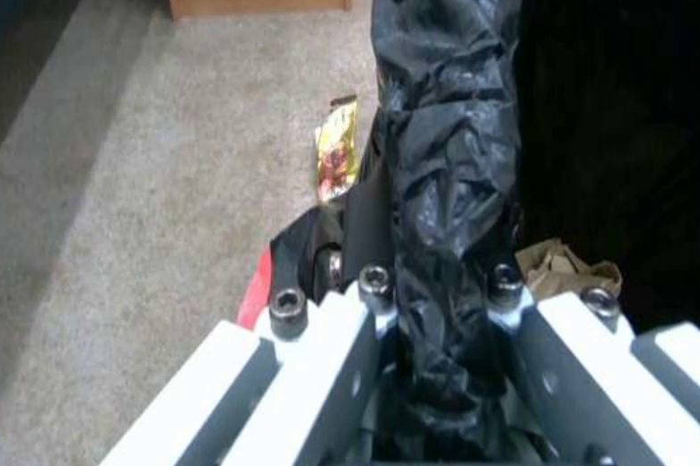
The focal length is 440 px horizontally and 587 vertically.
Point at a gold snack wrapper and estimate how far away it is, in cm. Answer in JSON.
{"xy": [334, 138], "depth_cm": 70.5}
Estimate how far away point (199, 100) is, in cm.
77.5
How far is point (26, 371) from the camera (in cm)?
49.0
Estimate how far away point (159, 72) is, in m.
0.817
